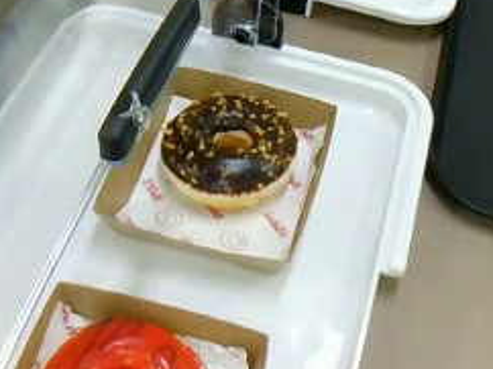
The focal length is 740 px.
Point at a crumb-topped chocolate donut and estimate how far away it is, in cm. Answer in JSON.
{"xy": [229, 145], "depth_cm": 50.4}
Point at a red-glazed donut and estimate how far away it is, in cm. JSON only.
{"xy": [111, 353], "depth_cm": 38.7}
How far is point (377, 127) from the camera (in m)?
0.56
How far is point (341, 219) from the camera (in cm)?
51.0
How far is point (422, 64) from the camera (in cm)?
62.4
